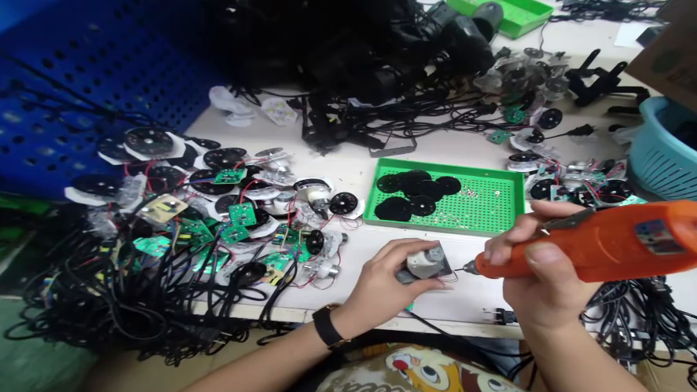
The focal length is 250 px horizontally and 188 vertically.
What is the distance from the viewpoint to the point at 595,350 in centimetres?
15.9

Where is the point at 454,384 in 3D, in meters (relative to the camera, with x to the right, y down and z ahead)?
(0.089, 0.219, 0.181)

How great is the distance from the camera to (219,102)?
54.3 centimetres

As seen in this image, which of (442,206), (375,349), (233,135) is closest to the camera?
(375,349)

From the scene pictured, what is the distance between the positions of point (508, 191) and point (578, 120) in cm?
30.1

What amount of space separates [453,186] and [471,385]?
339 mm

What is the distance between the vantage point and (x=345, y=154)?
1.604 ft

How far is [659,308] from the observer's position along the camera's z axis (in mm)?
225

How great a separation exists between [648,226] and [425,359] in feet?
0.802

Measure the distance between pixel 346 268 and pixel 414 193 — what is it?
18.7cm

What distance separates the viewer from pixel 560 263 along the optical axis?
0.113m

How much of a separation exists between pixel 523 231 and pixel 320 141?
401 millimetres

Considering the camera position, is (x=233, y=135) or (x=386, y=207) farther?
(x=233, y=135)

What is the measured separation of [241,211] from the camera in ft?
1.236

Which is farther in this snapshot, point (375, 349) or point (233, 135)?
point (233, 135)

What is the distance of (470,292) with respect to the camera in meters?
0.314

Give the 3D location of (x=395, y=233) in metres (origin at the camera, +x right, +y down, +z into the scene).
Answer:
(0.073, 0.078, 0.382)

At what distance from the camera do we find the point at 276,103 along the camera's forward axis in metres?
0.525

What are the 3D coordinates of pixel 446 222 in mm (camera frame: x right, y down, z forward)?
(153, 54, 375)

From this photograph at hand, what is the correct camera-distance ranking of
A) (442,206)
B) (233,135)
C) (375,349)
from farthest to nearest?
(233,135) > (442,206) > (375,349)

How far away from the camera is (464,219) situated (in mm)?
373

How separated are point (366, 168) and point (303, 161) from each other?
117 millimetres
